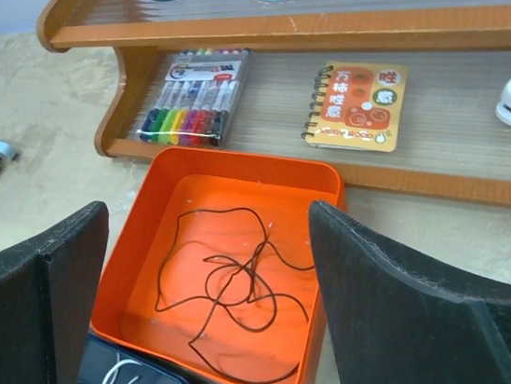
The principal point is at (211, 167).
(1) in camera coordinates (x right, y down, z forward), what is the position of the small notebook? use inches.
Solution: (5.7, -2.8, 15.6)
